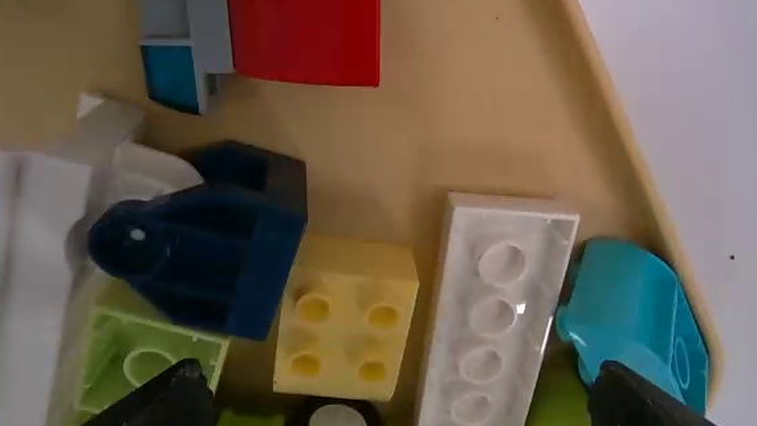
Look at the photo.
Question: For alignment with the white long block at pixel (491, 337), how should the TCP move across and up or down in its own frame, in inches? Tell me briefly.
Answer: The gripper should go 1.0 inches right and 1.0 inches down.

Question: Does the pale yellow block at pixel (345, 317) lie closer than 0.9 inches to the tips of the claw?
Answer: no

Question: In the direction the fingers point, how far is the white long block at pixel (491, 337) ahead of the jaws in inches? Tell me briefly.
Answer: It's 1.7 inches.

